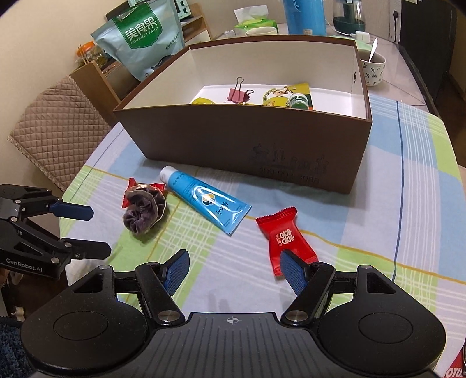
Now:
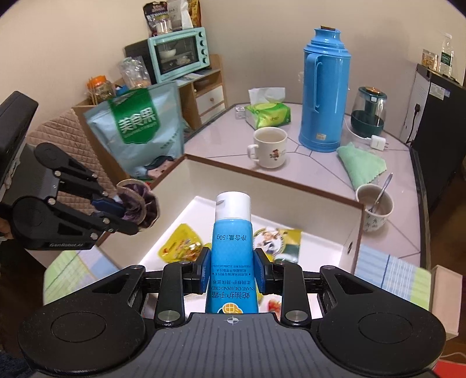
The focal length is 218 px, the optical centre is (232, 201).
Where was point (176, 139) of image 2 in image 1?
[177, 40]
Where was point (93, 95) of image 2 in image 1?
[84, 60]
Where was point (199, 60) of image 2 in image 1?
[180, 11]
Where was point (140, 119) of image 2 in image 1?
[144, 27]
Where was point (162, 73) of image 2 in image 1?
hidden
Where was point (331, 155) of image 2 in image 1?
hidden
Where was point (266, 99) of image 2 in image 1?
[251, 17]
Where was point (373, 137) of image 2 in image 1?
[357, 32]
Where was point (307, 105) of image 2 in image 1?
[288, 6]
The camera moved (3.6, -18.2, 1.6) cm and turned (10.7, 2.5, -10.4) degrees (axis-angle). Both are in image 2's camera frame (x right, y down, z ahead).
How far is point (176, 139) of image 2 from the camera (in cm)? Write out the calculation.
Match in image 1: (177, 40)
Lens distortion: too large to triangulate
Depth by eye ~ 43.4 cm
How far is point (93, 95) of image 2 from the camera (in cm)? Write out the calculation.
Match in image 1: (84, 60)
Lens distortion: too large to triangulate
Depth by eye ~ 86.0 cm
